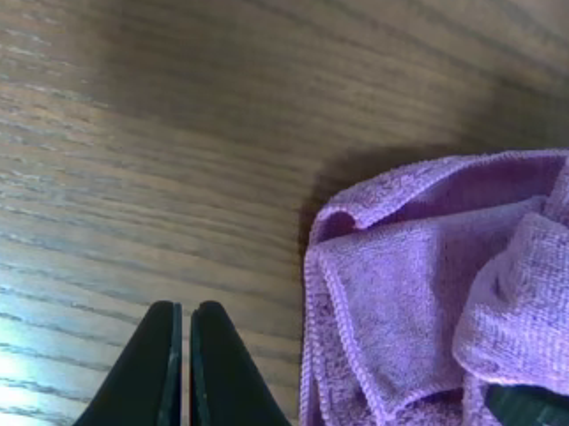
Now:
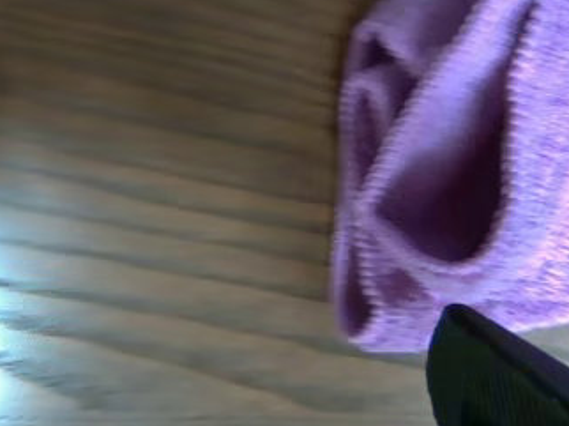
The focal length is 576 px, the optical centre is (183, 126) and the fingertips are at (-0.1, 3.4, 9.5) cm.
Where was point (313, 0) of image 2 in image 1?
[285, 187]
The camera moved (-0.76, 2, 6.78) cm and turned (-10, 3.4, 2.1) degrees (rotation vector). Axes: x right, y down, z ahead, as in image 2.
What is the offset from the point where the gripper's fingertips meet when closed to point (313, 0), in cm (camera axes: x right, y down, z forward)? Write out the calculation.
Same point in image 1: (285, 187)
Lens distortion: small
With the camera's turn undone = (285, 187) rotated by (10, -3.4, -2.1) degrees = (250, 83)
Disparity in y = 83 - 0 = 83 px
Pixels from centre = 83 - 126 = -43 px
Depth = (focal length × move down - pixels from centre × move ahead) / disparity = (576 × 2 - (-43) × 6.78) / 83 = (1152 - (-291.54)) / 83 = 1443.54 / 83 = 17.4 cm
Right of the camera = (x - centre x) × depth / focal length = (313 - 183) × 17.4 / 576 = 3.9 cm
Down from the camera = (y - centre y) × depth / focal length = (0 - 126) × 17.4 / 576 = -3.8 cm
Offset = (right, down, depth) - fingertips = (3.9, -3.8, 17.4) - (-0.1, 3.4, 9.5) = (4.0, -7.2, 7.9) cm
Is that point where the fingertips would close? no
